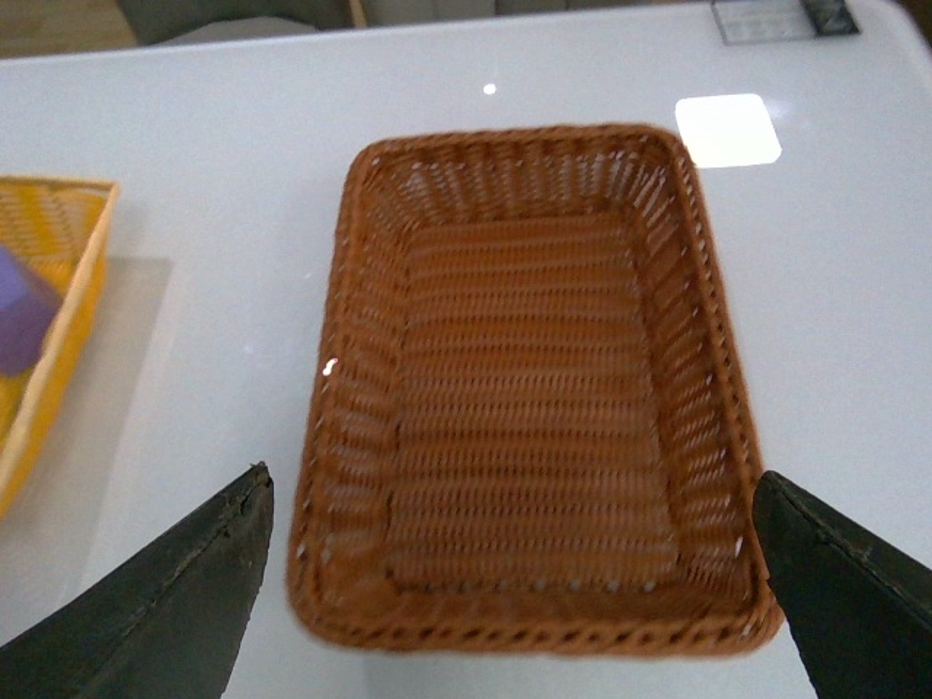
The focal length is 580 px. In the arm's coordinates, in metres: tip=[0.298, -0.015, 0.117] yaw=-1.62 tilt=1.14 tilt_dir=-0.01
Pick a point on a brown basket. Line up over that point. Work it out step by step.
Brown basket: at (532, 465)
Where the gripper would land: (519, 675)
Gap right in the picture ~ 0.013 m
Gap up in the picture ~ 0.117 m
Picture right, in the arm's axes = (cos(yaw), sin(yaw)) = (cos(-1.62), sin(-1.62)) = (-0.049, -0.999)
Picture up, in the arm's axes = (-sin(yaw), cos(yaw)) = (0.999, -0.049)
Move = gap right * picture right + gap up * picture up = 0.013 * (-0.049, -0.999) + 0.117 * (0.999, -0.049) = (0.116, -0.019) m
Goal = tip + move = (0.298, -0.015) + (0.116, -0.019) = (0.414, -0.034) m
Length of the move = sqrt(0.116**2 + (-0.019)**2) = 0.118 m
Lined up to begin with (within 0.02 m)? 0.118 >= 0.02, so no
